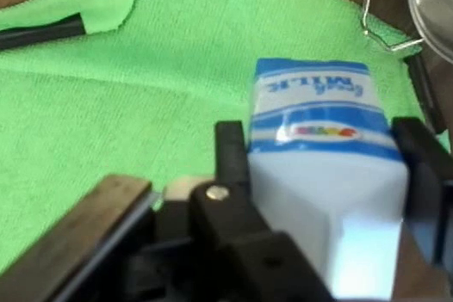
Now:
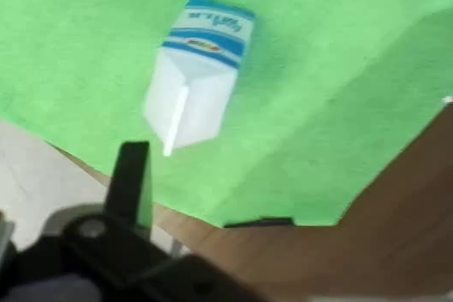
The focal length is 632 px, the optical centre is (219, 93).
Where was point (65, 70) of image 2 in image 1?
[11, 249]
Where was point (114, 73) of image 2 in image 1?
hidden
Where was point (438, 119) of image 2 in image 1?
hidden
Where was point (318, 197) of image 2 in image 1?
out of view
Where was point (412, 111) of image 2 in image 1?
hidden
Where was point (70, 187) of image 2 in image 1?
out of view
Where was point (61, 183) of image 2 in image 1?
out of view
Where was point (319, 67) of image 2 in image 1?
hidden
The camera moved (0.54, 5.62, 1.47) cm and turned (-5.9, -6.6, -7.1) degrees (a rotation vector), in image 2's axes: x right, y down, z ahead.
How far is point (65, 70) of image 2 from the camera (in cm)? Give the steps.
Match in image 1: (11, 249)
Lens distortion: small
With the camera's turn undone = (11, 249) rotated by (5.9, 6.6, 7.1) degrees = (79, 157)
Shift in y = 157 - 70 = 87 px
Pixels from centre = 157 - 93 = 64 px
Depth = (focal length * move down - pixels from centre * move ahead) / shift = (632 * 5.62 - 64 * 1.47) / 87 = (3551.84 - 94.08) / 87 = 3457.76 / 87 = 39.7 cm
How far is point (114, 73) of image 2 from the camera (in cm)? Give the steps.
Match in image 1: hidden, so can't triangulate
Depth by eye ≈ 39.0 cm
